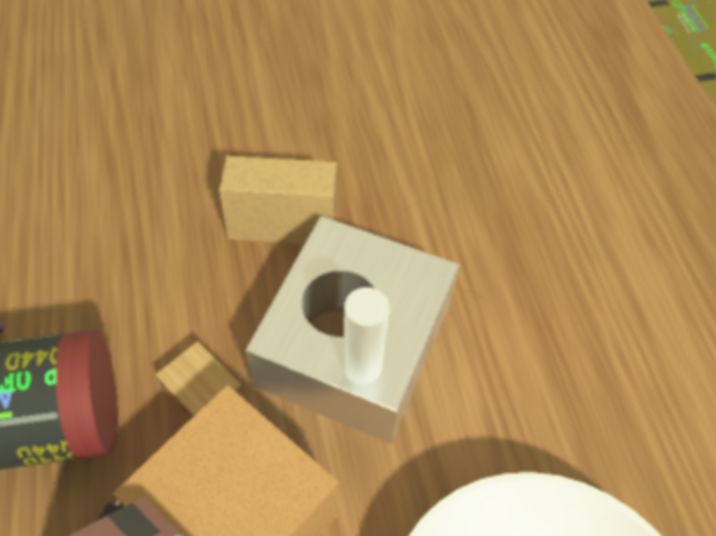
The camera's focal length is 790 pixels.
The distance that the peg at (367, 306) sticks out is 5.7 centimeters.
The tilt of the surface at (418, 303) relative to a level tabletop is 0 degrees.
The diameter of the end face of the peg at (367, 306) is 1.9 centimeters.
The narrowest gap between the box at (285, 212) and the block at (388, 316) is 0.9 centimeters.
